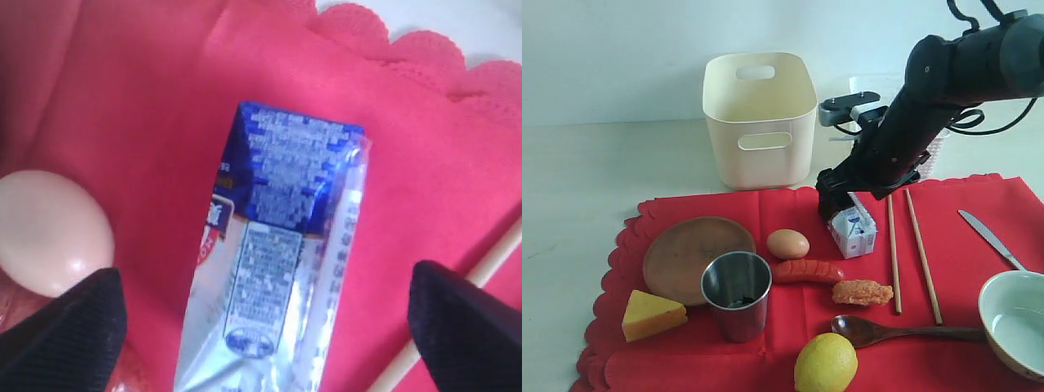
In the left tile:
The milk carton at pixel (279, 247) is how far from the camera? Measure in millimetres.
132 millimetres.
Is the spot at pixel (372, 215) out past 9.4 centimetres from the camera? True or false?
true
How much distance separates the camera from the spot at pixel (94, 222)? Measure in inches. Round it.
7 inches from the camera.
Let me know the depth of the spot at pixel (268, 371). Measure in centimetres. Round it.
About 13 centimetres from the camera.
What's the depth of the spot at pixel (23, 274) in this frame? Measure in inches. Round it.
Its depth is about 6 inches.
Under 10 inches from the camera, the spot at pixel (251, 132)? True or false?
true
